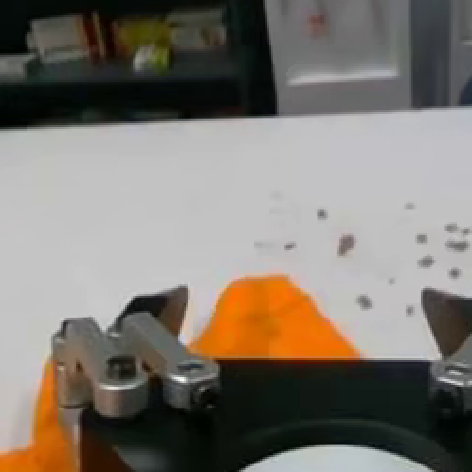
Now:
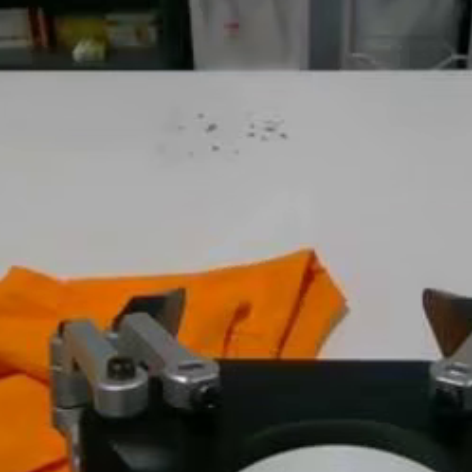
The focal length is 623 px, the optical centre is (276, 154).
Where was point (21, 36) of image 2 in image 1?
[77, 47]
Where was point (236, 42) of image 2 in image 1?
[321, 39]
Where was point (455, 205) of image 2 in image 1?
out of view
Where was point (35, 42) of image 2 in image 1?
[91, 52]
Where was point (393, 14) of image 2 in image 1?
out of view
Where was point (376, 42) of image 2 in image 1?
out of view
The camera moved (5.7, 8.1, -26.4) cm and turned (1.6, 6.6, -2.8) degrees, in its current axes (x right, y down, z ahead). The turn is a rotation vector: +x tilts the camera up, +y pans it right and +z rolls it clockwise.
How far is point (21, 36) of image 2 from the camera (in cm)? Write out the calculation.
In image 1: (77, 47)
Lens distortion: small
Corrected for the turn = (77, 47) rotated by (-1.6, -6.6, 2.8) degrees = (1, 49)
Shift in x = 1 - 21 = -20 px
Pixels from centre = 1 - 276 = -275 px
Depth = (focal length · move right - pixels from centre · move ahead) / shift = (623 · 5.7 - (-275) · (-26.4)) / (-20) = (3551.1 - 7260) / (-20) = -3708.9 / (-20) = 185.4 cm
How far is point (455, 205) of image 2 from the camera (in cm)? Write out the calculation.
In image 1: out of view, so can't triangulate
Depth ≈ 45.5 cm
